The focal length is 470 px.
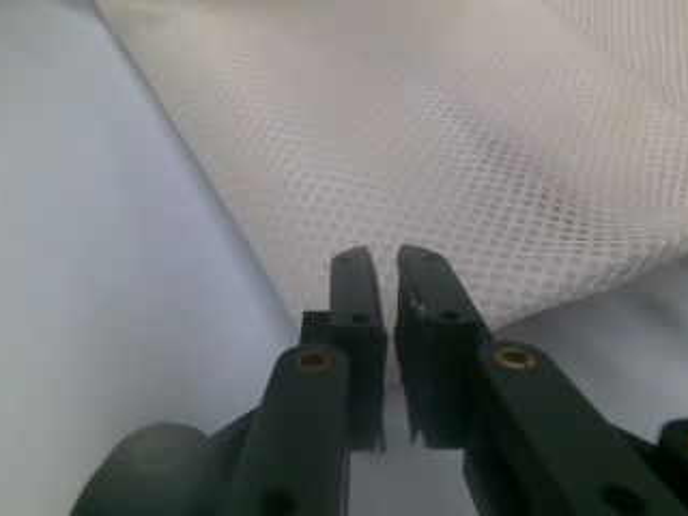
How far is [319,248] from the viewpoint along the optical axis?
13.6 cm

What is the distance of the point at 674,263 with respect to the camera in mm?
165

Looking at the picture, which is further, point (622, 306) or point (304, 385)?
point (622, 306)

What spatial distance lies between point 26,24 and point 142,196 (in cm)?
14.1

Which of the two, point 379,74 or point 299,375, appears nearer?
point 299,375

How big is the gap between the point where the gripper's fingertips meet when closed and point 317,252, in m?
0.029

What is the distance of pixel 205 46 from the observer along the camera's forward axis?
194mm

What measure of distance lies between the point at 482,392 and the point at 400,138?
0.131m

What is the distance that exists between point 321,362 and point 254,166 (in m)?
0.106

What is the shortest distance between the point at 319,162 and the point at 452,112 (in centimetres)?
6.7

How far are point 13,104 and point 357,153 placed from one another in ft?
0.528

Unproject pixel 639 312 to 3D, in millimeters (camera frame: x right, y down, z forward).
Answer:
(98, 18, 155)

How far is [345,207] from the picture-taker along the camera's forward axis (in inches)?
5.76

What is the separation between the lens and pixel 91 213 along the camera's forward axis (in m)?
0.176

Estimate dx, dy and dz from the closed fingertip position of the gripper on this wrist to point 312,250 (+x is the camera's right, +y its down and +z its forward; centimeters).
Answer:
(-1.8, -0.9, 2.4)

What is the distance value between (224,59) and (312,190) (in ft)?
0.268

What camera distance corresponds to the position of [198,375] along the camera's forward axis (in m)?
0.144

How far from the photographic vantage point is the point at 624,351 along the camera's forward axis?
0.148 metres

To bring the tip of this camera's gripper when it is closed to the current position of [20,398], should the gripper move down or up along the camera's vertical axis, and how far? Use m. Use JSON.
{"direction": "down", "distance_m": 0.036}

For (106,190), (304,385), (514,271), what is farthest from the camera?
(106,190)

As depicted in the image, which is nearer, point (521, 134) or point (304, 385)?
point (304, 385)

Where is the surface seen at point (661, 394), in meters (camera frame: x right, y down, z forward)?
(0.096, 0.041, 0.140)

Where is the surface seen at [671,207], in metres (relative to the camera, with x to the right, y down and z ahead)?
(0.117, -0.018, 0.166)

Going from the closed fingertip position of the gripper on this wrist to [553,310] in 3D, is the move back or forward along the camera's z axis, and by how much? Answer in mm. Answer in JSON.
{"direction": "forward", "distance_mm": 43}

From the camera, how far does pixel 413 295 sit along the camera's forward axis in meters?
0.084

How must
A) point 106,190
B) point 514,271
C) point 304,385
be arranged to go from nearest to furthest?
1. point 304,385
2. point 514,271
3. point 106,190

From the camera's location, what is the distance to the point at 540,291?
0.124 metres
